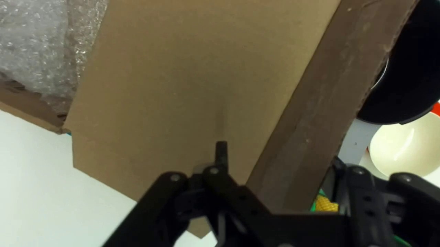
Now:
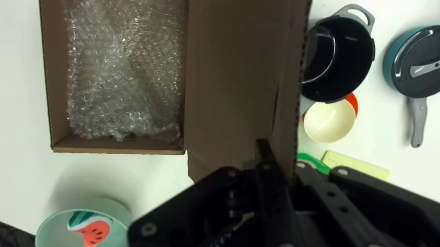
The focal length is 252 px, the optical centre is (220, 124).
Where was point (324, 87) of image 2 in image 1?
[388, 101]
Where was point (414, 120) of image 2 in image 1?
out of view
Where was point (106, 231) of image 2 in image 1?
out of view
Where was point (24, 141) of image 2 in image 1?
[33, 235]
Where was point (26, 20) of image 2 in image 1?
hidden
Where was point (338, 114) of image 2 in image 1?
[419, 132]
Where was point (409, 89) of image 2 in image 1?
out of view
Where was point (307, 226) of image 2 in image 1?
on the gripper
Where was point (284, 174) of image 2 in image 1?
on the gripper
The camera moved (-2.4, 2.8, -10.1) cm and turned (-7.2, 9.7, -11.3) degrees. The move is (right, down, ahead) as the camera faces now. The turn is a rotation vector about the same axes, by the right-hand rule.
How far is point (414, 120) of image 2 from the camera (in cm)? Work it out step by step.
Match in image 1: out of view, so can't triangulate
Depth by eye ≈ 43.6 cm
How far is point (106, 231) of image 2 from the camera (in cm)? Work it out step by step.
Match in image 1: out of view, so can't triangulate
Depth by eye ≈ 45.4 cm
